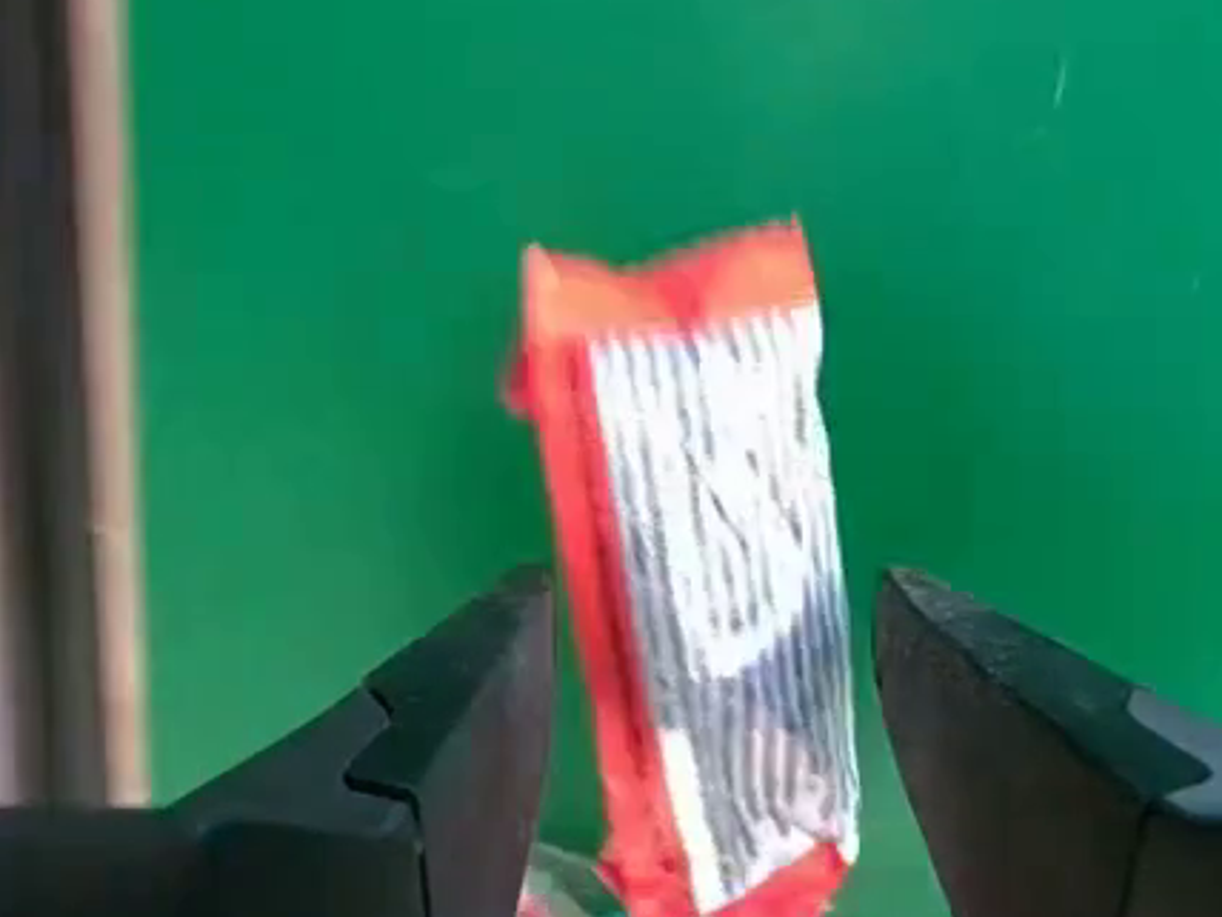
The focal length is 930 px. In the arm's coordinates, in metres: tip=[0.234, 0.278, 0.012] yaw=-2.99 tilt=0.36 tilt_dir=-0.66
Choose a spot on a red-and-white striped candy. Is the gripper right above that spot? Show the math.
Red-and-white striped candy: pixel (698, 624)
Where the gripper would land: (740, 620)
Offset right in the picture ≈ -0.004 m
Offset up in the picture ≈ 0.001 m
Picture right, in the arm's axes = (cos(yaw), sin(yaw)) = (cos(-2.99), sin(-2.99)) = (-0.989, -0.151)
Picture up, in the arm's axes = (-sin(yaw), cos(yaw)) = (0.151, -0.989)
Move = offset right × picture right + offset up × picture up = -0.004 × (-0.989, -0.151) + 0.001 × (0.151, -0.989) = (0.004, 0.000) m
Target = tip + move = (0.234, 0.278) + (0.004, 0.000) = (0.238, 0.278) m
Distance to move = √(0.004² + 0.000²) = 0.004 m
Lined up (within 0.02 m)? 0.004 < 0.02, so yes
